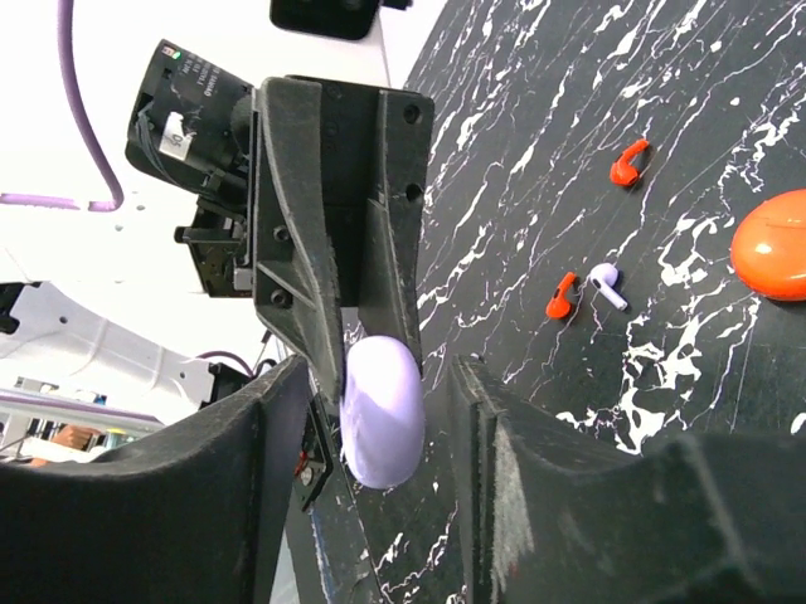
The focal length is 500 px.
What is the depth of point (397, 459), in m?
0.148
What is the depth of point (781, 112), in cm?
25.0
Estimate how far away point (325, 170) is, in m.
0.209
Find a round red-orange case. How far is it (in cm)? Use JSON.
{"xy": [775, 246], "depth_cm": 21.1}
